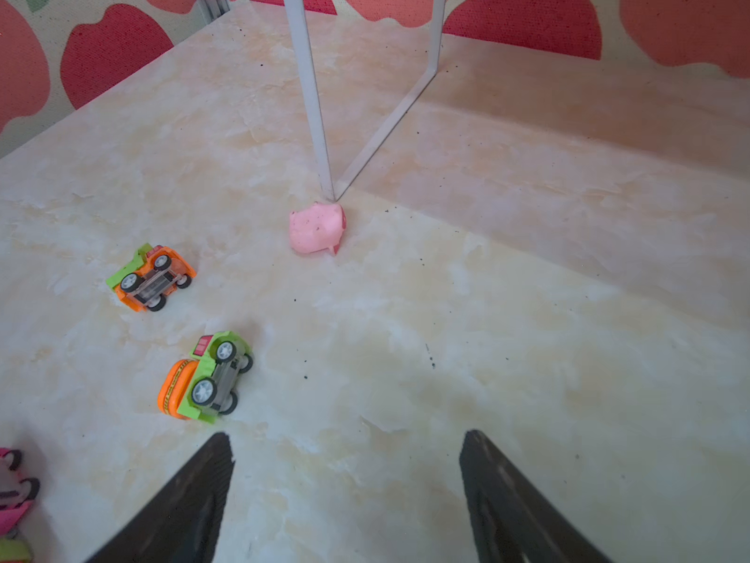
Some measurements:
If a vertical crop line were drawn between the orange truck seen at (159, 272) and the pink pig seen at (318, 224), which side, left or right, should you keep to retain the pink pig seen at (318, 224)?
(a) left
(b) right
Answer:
b
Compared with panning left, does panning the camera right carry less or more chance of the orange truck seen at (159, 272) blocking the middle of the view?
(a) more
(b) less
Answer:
b
